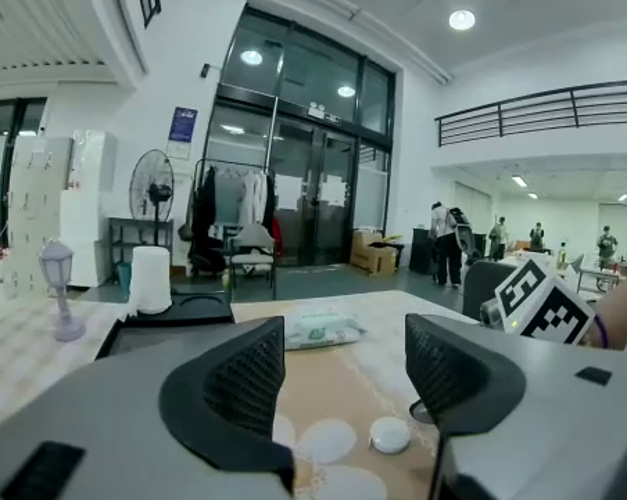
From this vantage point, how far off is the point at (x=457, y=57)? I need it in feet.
10.2 ft
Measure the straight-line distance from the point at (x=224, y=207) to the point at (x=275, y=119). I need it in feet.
5.2 ft
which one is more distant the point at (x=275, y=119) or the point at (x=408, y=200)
the point at (x=408, y=200)
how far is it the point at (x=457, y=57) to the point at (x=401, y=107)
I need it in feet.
7.8 ft
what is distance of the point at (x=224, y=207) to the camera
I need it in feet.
9.5 ft
